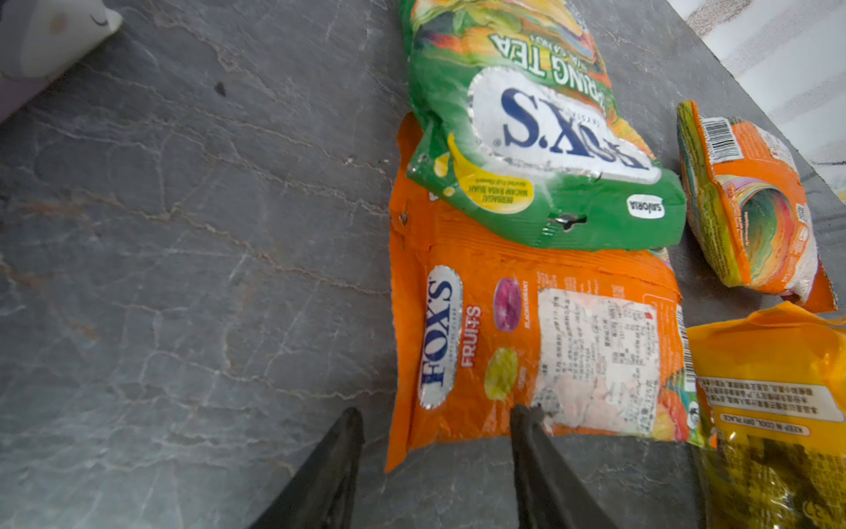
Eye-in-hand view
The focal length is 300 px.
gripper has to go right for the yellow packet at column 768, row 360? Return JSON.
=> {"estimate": true}
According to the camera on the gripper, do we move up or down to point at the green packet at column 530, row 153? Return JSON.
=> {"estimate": "up"}
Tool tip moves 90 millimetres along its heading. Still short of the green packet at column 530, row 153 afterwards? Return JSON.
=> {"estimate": false}
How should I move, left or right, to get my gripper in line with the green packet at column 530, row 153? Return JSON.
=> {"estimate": "right"}
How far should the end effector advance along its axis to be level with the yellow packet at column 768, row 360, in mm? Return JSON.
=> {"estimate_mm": 45}
